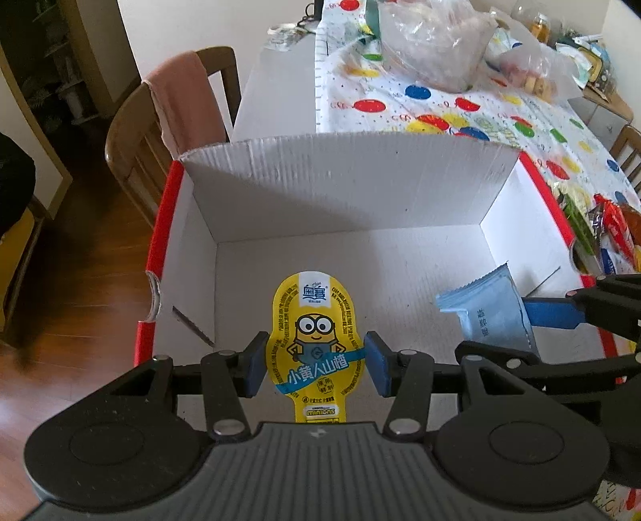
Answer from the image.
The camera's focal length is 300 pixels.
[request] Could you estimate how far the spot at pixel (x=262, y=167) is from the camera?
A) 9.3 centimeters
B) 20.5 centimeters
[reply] B) 20.5 centimeters
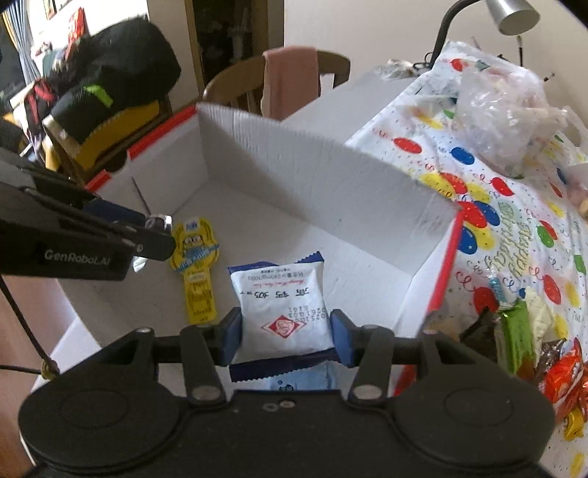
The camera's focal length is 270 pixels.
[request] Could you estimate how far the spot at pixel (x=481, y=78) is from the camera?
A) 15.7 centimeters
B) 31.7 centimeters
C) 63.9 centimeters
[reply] B) 31.7 centimeters
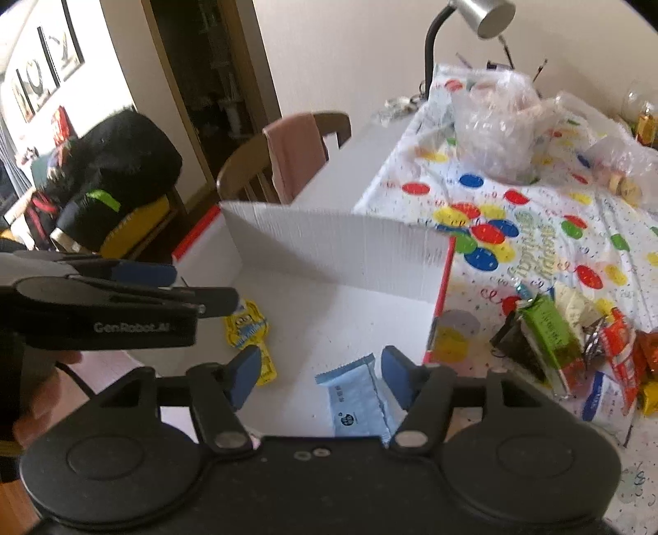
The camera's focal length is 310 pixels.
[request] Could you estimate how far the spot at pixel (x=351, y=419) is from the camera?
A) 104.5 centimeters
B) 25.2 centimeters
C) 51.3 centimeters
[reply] B) 25.2 centimeters
